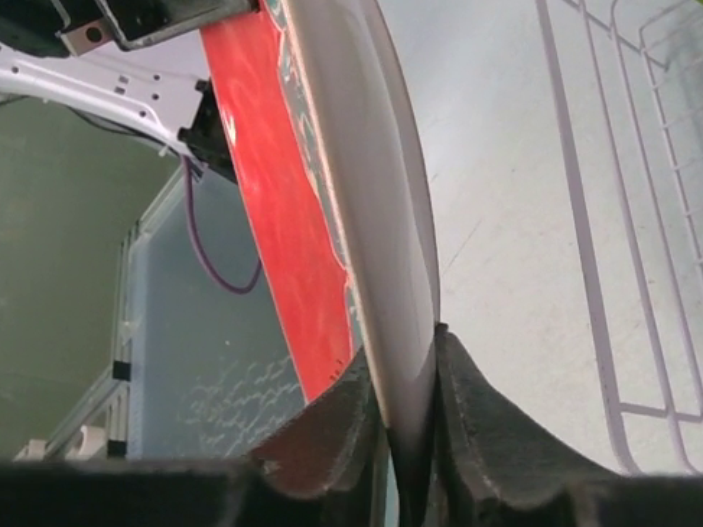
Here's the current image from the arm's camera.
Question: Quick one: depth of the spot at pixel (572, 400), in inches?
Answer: That's 14.2 inches.

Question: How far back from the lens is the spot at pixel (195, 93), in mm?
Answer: It's 559 millimeters away.

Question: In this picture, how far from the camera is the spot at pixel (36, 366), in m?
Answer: Looks like 2.099 meters.

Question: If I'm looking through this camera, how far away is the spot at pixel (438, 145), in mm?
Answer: 538 millimeters or so.

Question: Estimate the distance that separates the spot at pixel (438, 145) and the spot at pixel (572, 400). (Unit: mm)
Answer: It comes to 262 millimeters.

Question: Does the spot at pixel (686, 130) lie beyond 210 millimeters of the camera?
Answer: Yep

